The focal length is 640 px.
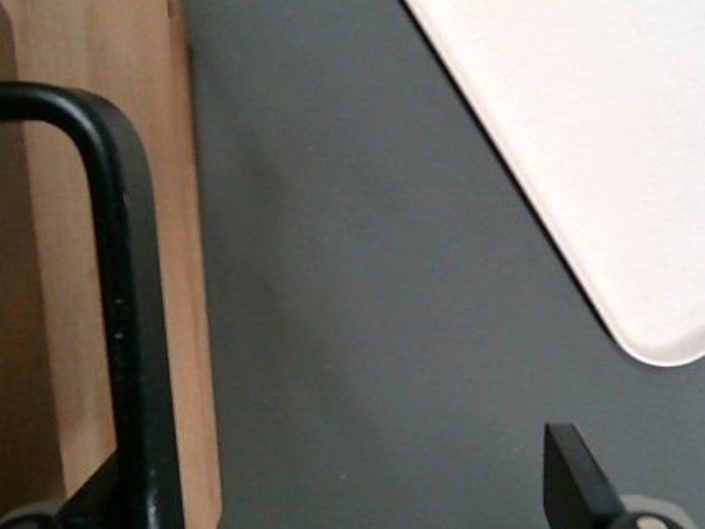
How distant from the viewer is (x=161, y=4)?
0.733ft

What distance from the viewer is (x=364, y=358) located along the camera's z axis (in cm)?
41.0

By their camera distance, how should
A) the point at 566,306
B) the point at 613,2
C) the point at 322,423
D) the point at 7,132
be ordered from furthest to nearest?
the point at 322,423 → the point at 566,306 → the point at 613,2 → the point at 7,132

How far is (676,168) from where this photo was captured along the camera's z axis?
357 millimetres

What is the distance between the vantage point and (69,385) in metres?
0.162

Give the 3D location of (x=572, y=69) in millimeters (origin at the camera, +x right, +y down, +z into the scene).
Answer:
(128, -113, 354)

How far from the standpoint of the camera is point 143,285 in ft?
0.396

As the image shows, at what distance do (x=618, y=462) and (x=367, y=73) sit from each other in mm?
291

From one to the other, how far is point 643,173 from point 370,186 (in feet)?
0.533

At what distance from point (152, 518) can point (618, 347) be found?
33.2 centimetres

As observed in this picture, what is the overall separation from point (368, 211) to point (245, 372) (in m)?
0.134

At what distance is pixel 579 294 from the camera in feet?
1.254

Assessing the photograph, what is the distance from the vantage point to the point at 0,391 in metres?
0.136

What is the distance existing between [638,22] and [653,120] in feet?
0.188

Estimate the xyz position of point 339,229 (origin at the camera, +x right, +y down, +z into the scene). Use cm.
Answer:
(-0.8, -2.2, 39.5)

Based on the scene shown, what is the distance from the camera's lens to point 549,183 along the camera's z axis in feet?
1.211

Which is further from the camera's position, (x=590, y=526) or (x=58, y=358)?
(x=58, y=358)

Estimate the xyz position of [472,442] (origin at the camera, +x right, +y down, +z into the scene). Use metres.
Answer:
(0.078, 0.114, 0.412)

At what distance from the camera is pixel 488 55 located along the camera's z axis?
35.8 centimetres

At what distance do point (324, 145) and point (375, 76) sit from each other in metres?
0.052

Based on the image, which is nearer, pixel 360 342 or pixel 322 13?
pixel 322 13

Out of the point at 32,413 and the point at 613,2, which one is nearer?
the point at 32,413

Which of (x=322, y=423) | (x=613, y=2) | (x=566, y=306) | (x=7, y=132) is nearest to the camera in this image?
(x=7, y=132)
